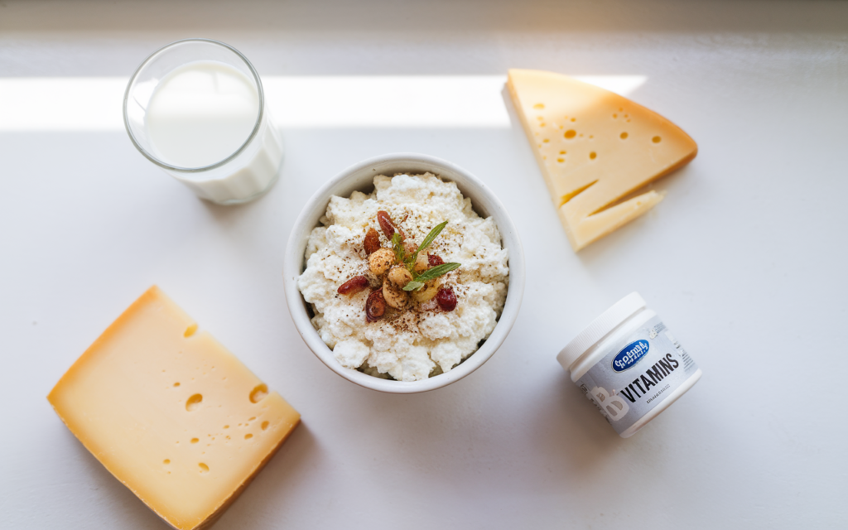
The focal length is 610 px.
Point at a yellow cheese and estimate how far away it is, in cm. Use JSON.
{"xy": [595, 151], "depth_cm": 37.9}
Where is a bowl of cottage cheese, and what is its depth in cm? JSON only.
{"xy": [403, 274], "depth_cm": 27.5}
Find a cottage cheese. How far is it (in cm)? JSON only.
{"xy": [420, 324], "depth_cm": 28.6}
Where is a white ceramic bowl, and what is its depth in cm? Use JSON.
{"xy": [366, 185], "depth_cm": 32.3}
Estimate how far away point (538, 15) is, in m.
0.39
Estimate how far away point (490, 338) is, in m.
0.29
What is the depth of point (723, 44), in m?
0.39
